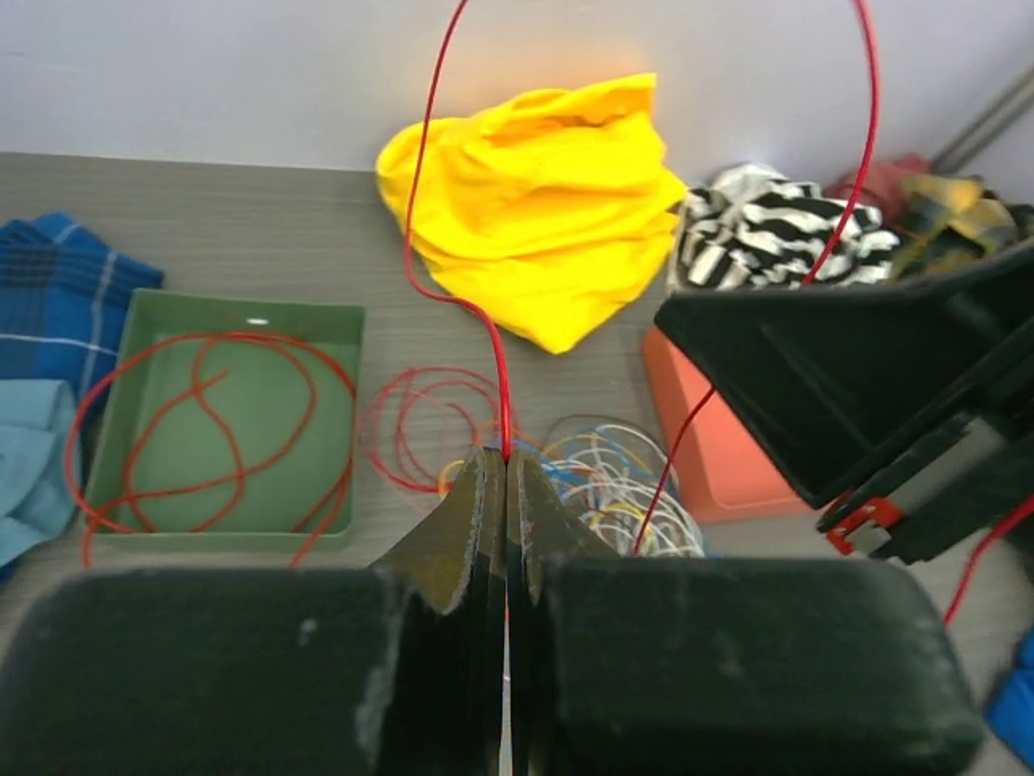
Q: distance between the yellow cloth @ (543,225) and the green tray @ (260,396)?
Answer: It's about 30.7 centimeters.
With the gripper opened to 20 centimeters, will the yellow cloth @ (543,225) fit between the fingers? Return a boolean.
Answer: false
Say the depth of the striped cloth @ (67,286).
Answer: Approximately 49.6 centimeters.
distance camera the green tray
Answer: The depth is 55.2 centimeters.
